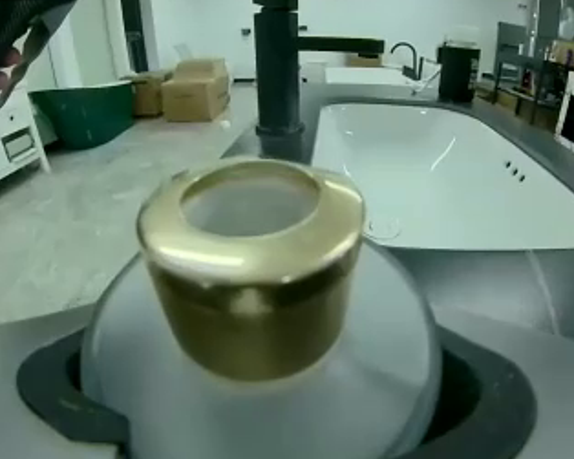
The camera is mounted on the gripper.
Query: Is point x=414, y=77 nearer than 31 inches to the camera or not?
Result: no
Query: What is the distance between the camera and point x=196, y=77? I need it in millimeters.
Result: 2891 millimeters
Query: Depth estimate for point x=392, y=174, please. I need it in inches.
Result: 16.7 inches
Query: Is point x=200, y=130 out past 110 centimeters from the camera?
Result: yes
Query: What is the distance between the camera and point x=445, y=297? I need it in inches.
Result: 5.7 inches
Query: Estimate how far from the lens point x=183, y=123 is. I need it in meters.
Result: 3.015 meters
